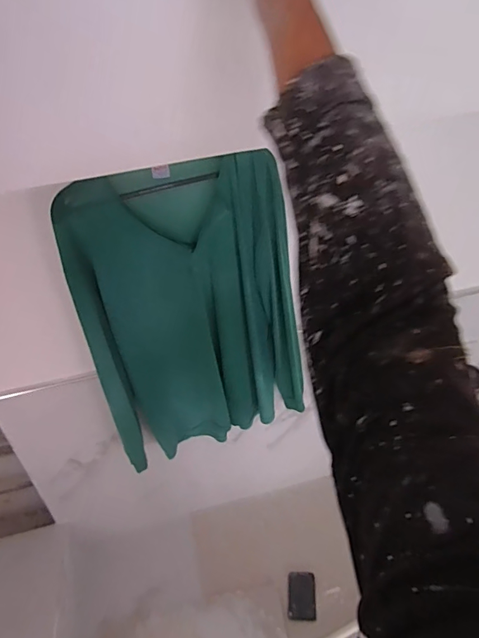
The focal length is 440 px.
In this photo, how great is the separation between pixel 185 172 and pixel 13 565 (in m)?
1.186

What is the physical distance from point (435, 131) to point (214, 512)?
1.363 m

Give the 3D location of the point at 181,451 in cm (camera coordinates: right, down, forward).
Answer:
(-17.0, 39.1, 129.9)

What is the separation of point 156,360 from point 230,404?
221mm

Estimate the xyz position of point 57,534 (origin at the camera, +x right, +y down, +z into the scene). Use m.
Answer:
(-0.522, 0.619, 1.265)

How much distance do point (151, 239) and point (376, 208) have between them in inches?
26.83

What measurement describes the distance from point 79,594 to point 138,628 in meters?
0.200

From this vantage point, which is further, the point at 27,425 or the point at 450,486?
the point at 27,425

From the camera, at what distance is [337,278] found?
0.277 m

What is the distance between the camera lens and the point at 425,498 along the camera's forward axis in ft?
0.607

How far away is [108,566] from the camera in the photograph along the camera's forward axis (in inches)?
49.95

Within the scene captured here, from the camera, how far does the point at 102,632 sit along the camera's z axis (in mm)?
1210

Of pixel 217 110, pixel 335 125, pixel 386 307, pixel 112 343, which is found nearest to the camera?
pixel 386 307

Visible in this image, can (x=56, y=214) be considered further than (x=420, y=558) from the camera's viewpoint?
Yes

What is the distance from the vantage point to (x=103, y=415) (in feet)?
3.853

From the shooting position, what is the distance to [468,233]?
1503 millimetres

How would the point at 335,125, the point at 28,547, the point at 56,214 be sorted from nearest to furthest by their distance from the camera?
the point at 335,125 < the point at 56,214 < the point at 28,547

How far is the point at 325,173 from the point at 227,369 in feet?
2.607

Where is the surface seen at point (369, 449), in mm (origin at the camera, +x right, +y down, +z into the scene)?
(63, 63, 213)

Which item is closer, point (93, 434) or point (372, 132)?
point (372, 132)

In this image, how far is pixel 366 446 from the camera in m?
0.215

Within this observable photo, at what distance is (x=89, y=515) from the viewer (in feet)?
4.100

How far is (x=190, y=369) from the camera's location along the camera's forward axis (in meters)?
1.036
